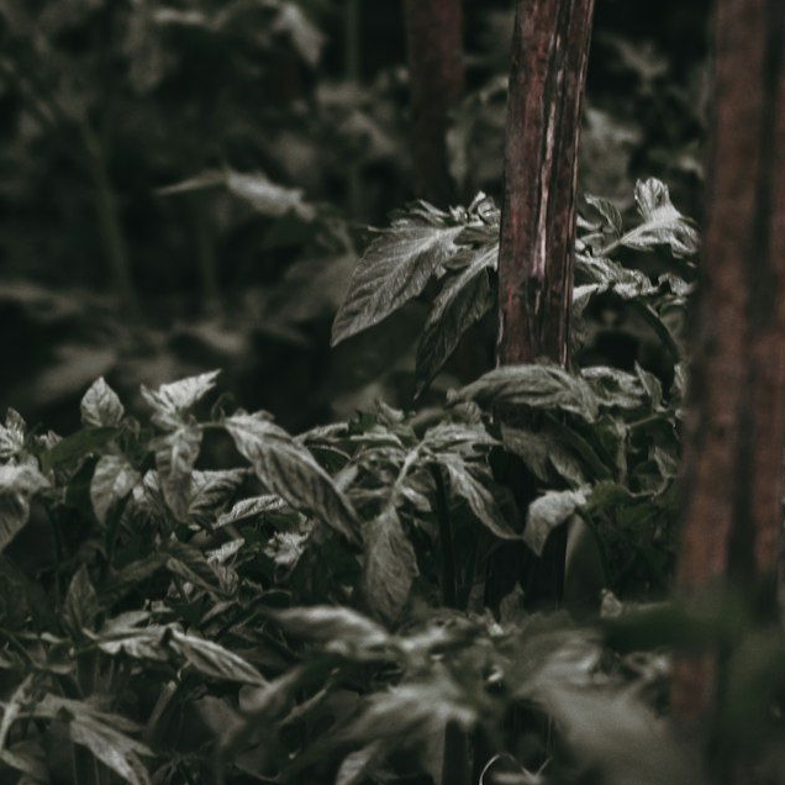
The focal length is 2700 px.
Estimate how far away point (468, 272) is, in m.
1.279
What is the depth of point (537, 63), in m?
1.288
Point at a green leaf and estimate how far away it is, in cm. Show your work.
Position in the image: (248, 191)
Edge pixels: (162, 188), (311, 209)
Apparent span = sqrt((311 - 162)^2 + (209 - 188)^2) = 150 px
Actual span: about 9.3 cm
Depth = focal length * actual span / apparent span = 2700 * 9.3 / 150 = 167.4 cm
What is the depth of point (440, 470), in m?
1.239
